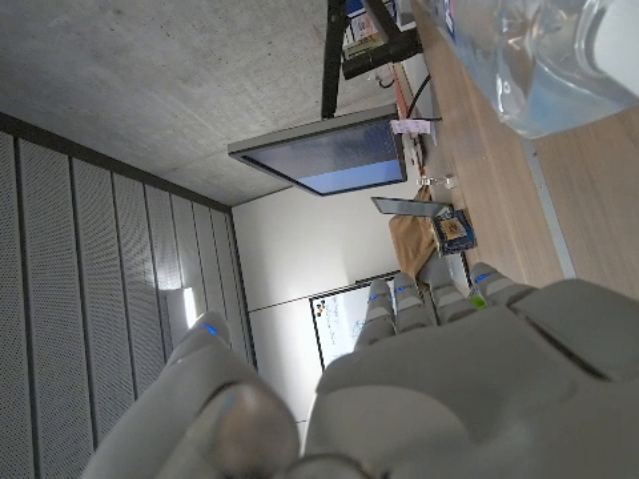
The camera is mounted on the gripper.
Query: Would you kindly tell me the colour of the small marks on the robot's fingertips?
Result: Blue
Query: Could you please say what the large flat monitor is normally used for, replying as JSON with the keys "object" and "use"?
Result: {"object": "monitor", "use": "displaying images or information from a computer"}
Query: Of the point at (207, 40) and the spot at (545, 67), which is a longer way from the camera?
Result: Comparing the point at (207, 40) with the spot at (545, 67), the object at greater depth is the point at (207, 40).
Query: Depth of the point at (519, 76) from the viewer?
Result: From the viewpoint of this photo, the point at (519, 76) is 0.11 metres away.
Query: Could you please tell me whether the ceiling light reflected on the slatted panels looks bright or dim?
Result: Bright
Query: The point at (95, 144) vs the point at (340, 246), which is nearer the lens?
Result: The nearer to the camera, of the point at (95, 144) and the point at (340, 246), is the point at (95, 144).
